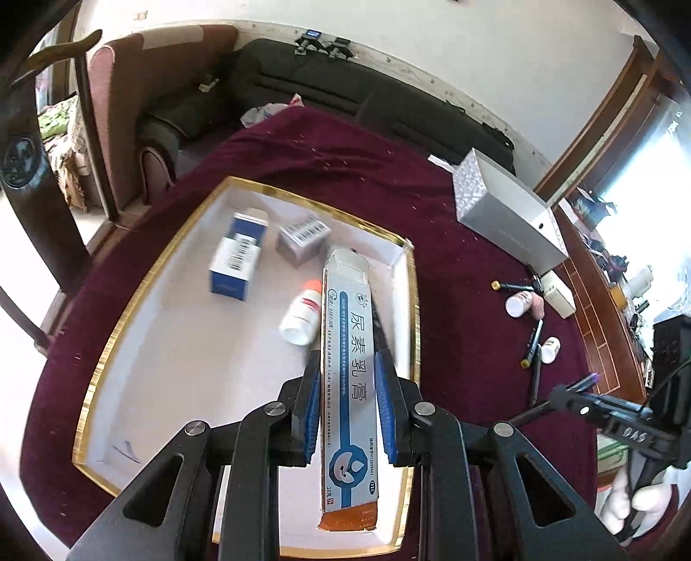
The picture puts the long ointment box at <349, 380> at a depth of 11.0 cm.
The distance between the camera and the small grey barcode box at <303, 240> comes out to 24.4 cm.
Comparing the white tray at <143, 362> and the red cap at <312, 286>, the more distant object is the red cap.
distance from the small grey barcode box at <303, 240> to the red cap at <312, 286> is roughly 4.6 cm
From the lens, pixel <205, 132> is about 87.0 cm away.
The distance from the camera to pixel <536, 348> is 34.7 cm.
